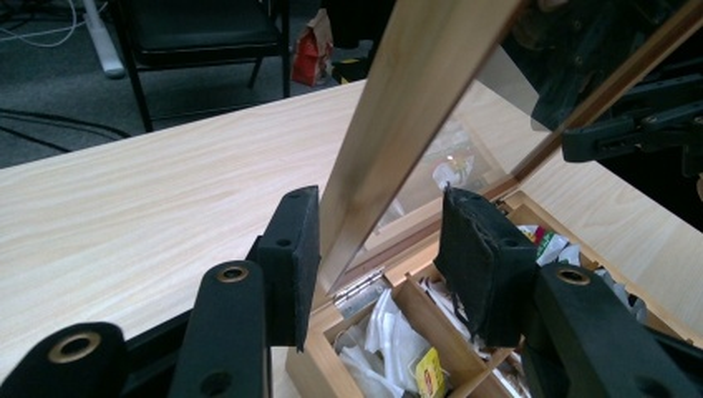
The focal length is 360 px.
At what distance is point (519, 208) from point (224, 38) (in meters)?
0.931

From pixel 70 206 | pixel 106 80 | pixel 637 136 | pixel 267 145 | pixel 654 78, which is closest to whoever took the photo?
pixel 637 136

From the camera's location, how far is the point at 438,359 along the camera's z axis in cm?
22.3

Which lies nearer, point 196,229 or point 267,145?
point 196,229

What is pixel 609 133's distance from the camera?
22.7 centimetres

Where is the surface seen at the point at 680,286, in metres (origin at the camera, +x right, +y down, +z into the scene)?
(0.344, 0.091, 0.374)

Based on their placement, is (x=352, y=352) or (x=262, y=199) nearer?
(x=352, y=352)

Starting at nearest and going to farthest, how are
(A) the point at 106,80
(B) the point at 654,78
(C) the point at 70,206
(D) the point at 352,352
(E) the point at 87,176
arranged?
(D) the point at 352,352 < (B) the point at 654,78 < (C) the point at 70,206 < (E) the point at 87,176 < (A) the point at 106,80

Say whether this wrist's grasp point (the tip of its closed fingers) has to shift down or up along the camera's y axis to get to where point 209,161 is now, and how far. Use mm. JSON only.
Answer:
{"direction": "up", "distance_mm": 46}

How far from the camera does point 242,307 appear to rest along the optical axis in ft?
0.202

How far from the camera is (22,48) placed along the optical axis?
1.449 m

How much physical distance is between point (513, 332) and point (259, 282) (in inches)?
2.17

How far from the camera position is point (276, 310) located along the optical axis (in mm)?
78

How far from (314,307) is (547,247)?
0.197 m

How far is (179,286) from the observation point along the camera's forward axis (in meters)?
0.277

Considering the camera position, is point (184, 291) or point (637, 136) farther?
point (184, 291)

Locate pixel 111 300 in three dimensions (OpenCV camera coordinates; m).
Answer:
(-0.174, 0.074, 0.260)

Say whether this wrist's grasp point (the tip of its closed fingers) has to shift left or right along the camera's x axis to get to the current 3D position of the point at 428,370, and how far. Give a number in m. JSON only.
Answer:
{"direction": "right", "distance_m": 0.035}

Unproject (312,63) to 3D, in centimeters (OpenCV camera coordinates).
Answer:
(-16.7, -57.9, 153.8)

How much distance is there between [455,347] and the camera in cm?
21.5

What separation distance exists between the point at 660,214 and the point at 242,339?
566 mm

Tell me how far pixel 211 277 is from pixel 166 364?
0.053 feet

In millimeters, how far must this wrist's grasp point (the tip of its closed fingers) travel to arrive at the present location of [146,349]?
71

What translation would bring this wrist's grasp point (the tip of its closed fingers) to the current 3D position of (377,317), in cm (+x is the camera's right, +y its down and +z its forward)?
(0.5, 6.2, 9.7)

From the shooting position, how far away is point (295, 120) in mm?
441

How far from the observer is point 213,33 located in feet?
3.138

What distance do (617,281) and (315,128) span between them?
330 millimetres
